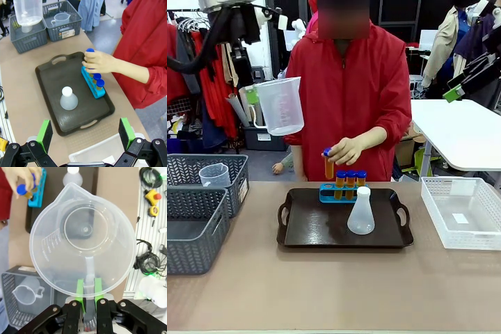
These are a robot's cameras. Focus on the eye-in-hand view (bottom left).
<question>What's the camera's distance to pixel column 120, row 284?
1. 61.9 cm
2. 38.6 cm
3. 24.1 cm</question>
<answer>1. 61.9 cm</answer>
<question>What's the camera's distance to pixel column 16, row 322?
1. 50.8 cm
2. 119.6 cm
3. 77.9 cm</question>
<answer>1. 50.8 cm</answer>
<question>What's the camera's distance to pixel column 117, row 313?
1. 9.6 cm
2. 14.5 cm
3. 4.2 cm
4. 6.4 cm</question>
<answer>1. 9.6 cm</answer>
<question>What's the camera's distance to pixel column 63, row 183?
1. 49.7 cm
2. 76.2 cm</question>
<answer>1. 49.7 cm</answer>
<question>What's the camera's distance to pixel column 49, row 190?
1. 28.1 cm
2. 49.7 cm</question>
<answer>2. 49.7 cm</answer>
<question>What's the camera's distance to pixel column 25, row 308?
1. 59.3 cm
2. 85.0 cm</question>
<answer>1. 59.3 cm</answer>
